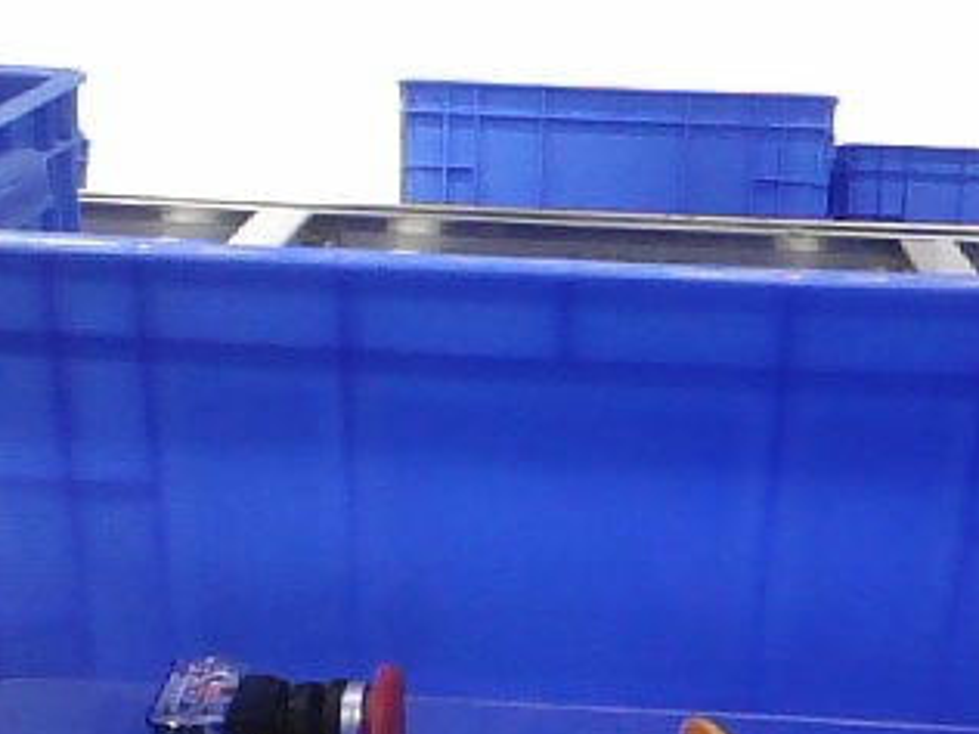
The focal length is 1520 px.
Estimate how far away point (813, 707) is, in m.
0.530
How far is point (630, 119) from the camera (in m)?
1.492
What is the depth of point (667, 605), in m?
0.517
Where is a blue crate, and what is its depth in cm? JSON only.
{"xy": [481, 147], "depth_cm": 150.6}
